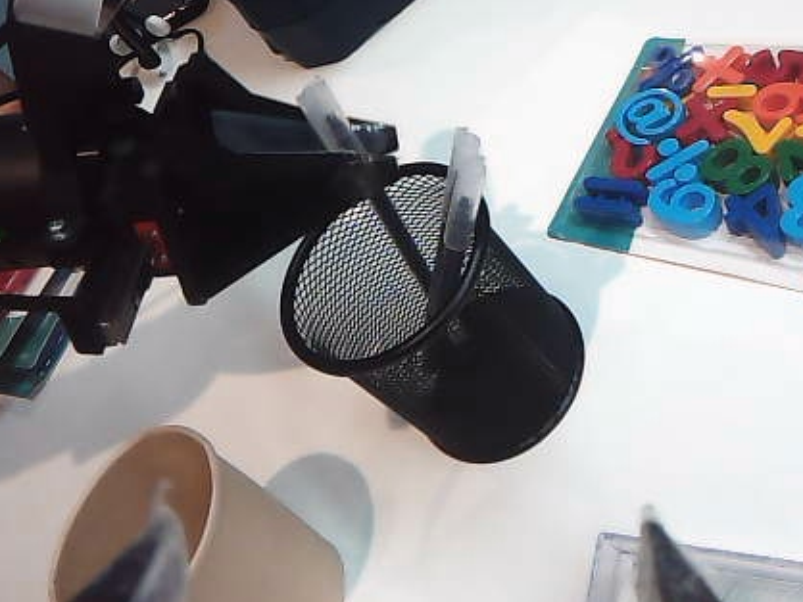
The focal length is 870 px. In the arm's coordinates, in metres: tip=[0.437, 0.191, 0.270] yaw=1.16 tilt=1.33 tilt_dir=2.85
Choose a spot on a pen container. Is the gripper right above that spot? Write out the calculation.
Pen container: at (431, 310)
Where the gripper would land: below the picture
Offset right in the picture ≈ -0.087 m
Offset up in the picture ≈ 0.150 m
Picture right, in the arm's axes = (cos(yaw), sin(yaw)) = (cos(1.16), sin(1.16)) = (0.399, 0.917)
Picture up, in the arm's axes = (-sin(yaw), cos(yaw)) = (-0.917, 0.399)
Move = offset right * picture right + offset up * picture up = -0.087 * (0.399, 0.917) + 0.150 * (-0.917, 0.399) = (-0.172, -0.020) m
Goal = tip + move = (0.437, 0.191) + (-0.172, -0.020) = (0.265, 0.171) m
Distance to move = sqrt((-0.172)^2 + (-0.020)^2) = 0.173 m
Lined up (within 0.02 m)? 0.173 >= 0.02, so no
